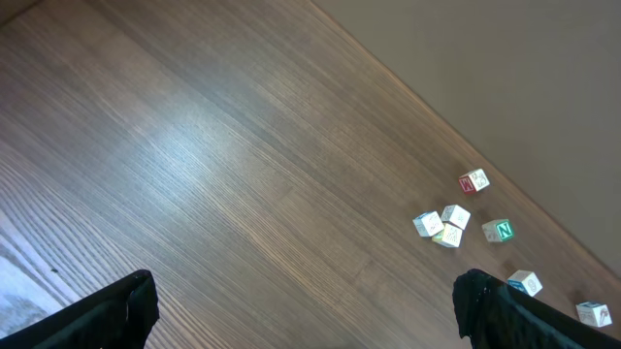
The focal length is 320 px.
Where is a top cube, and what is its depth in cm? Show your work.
Position in the image: (473, 180)
Edge pixels: (461, 187), (485, 175)
Size in the image = √((485 − 461)² + (187 − 175)²) = 27 px
Physical size ≈ 4.3 cm
Distance from the camera = focal length × physical size ÷ size in the image = 320 × 4.3 ÷ 27 = 51.0 cm
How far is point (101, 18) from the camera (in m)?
0.487
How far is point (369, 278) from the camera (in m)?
0.481
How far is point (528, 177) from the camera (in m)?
0.554
